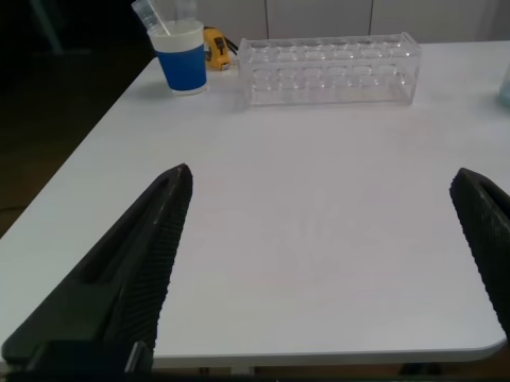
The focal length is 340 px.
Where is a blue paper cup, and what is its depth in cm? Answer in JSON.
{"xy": [179, 47], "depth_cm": 47.4}
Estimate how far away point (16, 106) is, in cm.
224.0
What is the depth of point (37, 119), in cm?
210.6
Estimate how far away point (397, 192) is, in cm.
33.7
